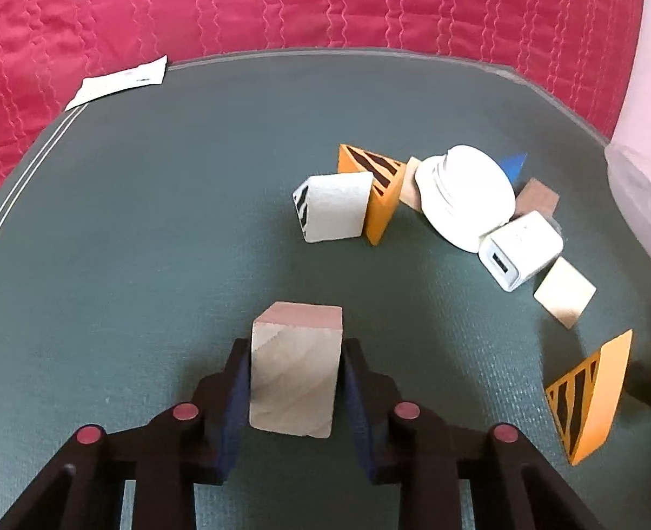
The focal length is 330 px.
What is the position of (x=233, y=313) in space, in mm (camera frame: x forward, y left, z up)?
(143, 41, -22)

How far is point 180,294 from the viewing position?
0.147 metres

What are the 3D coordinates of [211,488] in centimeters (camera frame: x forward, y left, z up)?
(9.5, 3.9, -8.0)

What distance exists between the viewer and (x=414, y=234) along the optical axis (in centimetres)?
18.2

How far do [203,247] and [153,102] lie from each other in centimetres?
24.7

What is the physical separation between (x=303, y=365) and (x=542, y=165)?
0.934 ft

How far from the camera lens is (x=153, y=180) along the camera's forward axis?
8.06 inches

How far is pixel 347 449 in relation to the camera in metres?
0.109

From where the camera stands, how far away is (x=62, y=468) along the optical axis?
46 millimetres

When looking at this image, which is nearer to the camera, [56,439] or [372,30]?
[56,439]

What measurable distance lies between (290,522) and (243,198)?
17.0 centimetres

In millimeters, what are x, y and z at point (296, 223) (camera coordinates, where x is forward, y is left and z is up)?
(182, 16, 23)

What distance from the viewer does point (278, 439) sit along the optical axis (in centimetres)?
11.0

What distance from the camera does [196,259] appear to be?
162 millimetres

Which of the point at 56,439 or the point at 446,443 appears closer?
the point at 446,443

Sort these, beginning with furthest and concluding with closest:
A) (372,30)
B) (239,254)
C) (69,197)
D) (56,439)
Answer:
(372,30)
(69,197)
(239,254)
(56,439)

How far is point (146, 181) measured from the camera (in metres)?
0.204

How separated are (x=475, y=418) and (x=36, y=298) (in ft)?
0.757

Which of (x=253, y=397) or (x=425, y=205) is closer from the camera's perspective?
(x=253, y=397)

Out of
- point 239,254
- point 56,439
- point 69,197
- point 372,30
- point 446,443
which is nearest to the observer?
point 446,443

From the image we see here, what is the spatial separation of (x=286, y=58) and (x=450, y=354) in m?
0.430

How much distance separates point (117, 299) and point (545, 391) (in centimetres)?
21.1

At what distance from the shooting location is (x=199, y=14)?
37.0cm
